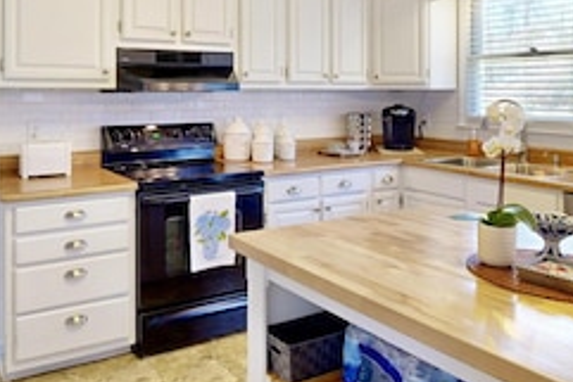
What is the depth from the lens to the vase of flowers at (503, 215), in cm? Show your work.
Edges: (508, 135), (494, 268)
Real size across the line of sight ≈ 33.5 cm
Size in pixels = √((508 − 494)² + (268 − 135)²) = 134 px
Focal length ≈ 600 px
Distance from the camera = focal length × real size ÷ size in pixels = 600 × 33.5 ÷ 134 = 150.0 cm
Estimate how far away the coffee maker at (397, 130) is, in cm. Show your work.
Edges: (399, 103), (399, 150)
Real size across the line of sight ≈ 34.9 cm
Size in pixels = 150 − 103 = 47 px
Distance from the camera = focal length × real size ÷ size in pixels = 600 × 34.9 ÷ 47 = 445.5 cm
